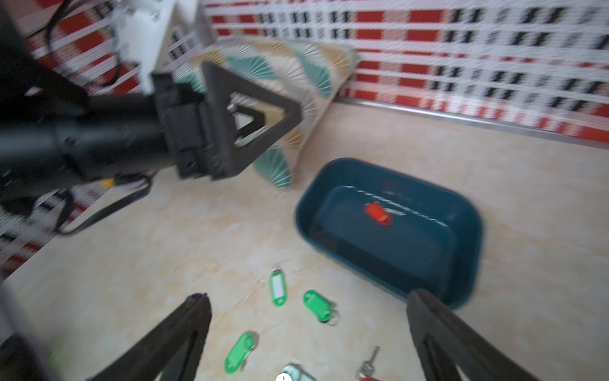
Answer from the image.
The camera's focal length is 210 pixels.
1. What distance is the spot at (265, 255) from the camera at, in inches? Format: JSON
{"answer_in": 14.8}
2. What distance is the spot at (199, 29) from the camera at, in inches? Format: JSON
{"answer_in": 26.6}
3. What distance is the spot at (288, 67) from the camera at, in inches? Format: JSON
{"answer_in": 17.6}
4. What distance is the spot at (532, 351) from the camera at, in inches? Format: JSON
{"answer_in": 9.9}
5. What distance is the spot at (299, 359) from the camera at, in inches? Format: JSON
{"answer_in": 11.1}
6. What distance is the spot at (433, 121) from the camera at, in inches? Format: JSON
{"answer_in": 19.6}
